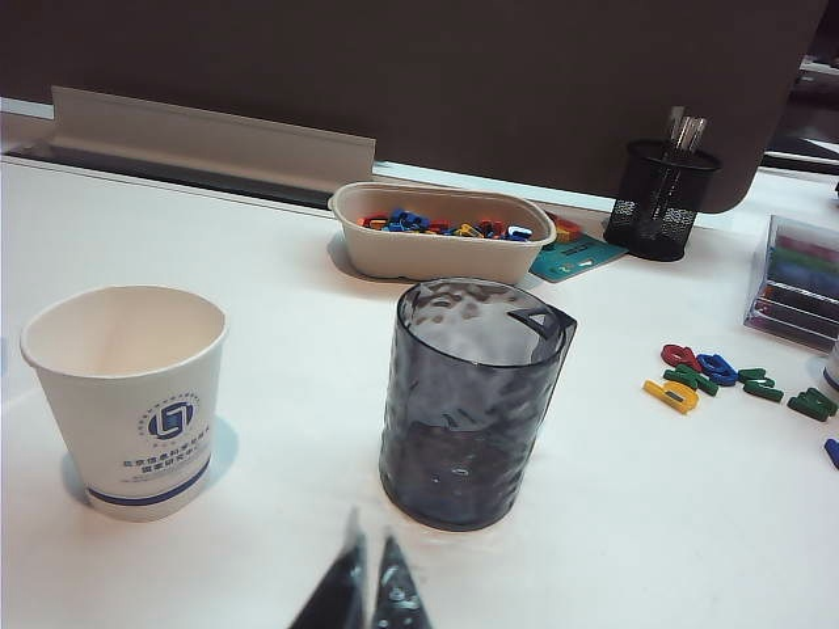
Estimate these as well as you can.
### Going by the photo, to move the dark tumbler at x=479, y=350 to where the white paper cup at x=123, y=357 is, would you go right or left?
left

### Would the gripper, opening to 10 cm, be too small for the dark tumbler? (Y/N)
N

